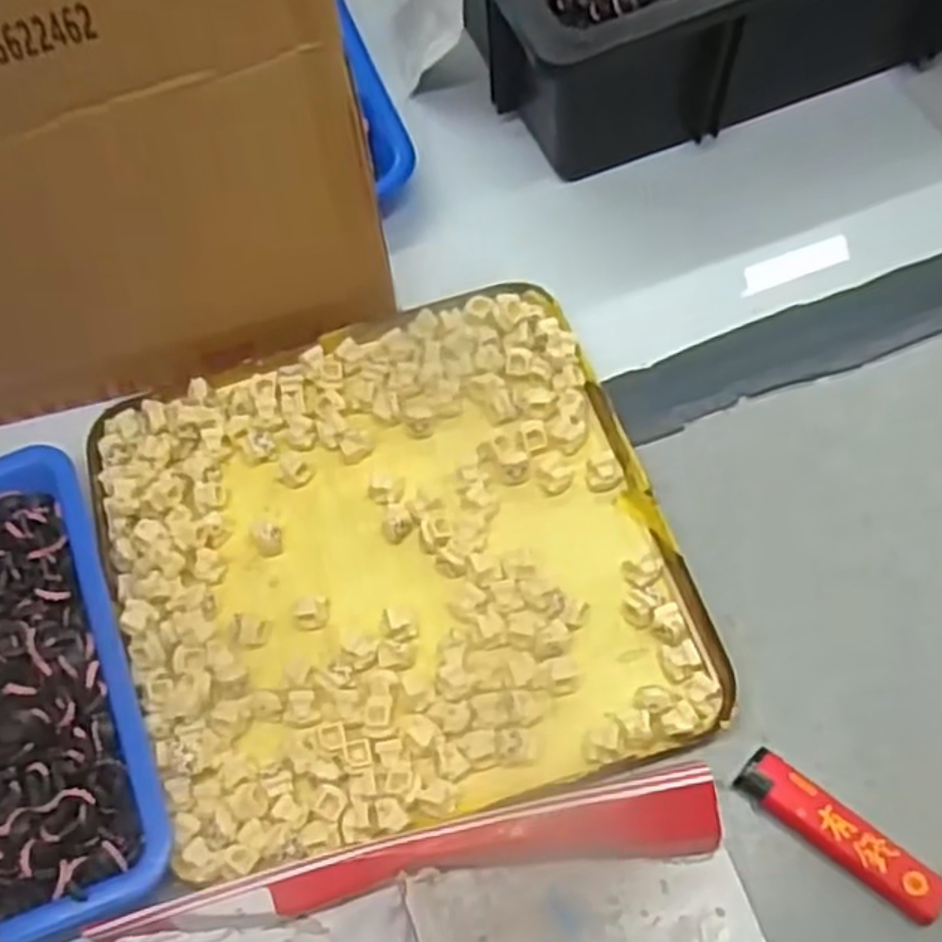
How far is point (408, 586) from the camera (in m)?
0.38
